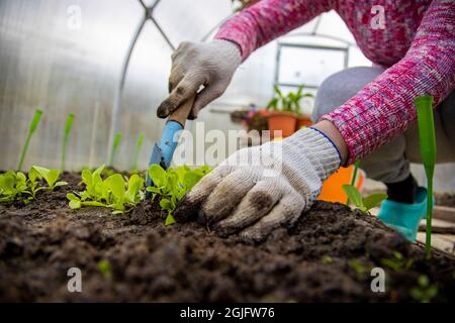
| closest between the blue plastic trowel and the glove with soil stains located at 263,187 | The glove with soil stains. |
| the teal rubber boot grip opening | 3.7 inches. |
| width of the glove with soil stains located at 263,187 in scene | 3.6 inches. |
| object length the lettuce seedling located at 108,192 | 3.8 inches. |
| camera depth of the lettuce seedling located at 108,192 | 20.4 inches. |
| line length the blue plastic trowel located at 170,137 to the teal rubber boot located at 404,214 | 21.8 inches. |
